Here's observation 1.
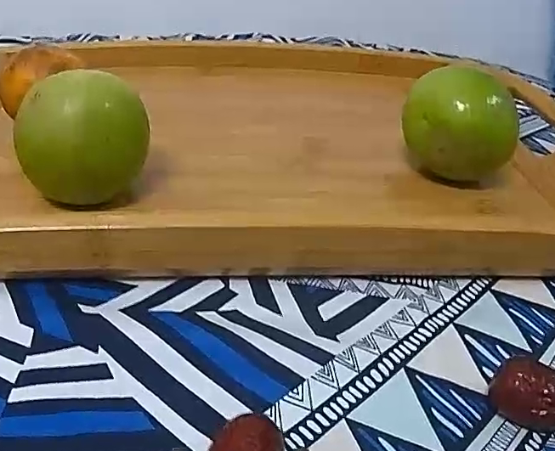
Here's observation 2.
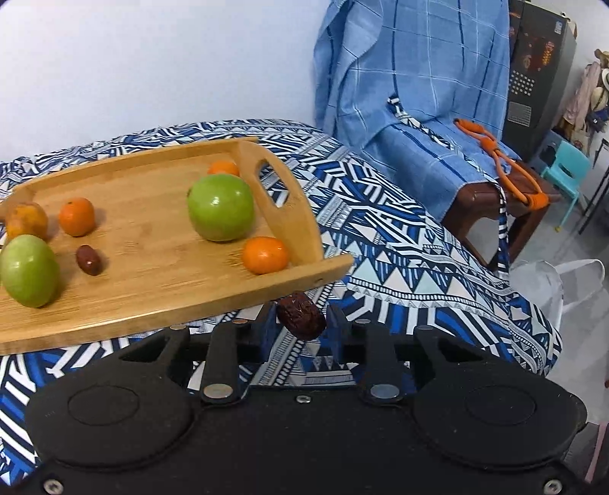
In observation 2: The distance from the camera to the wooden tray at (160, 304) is 170 mm.
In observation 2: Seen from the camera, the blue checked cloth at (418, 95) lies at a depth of 577 mm.
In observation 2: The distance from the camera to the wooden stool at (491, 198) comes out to 391 mm.
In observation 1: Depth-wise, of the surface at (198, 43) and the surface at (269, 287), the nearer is the surface at (269, 287).
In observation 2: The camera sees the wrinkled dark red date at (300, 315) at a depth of 139 mm.
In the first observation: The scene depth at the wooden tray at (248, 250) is 237 mm.
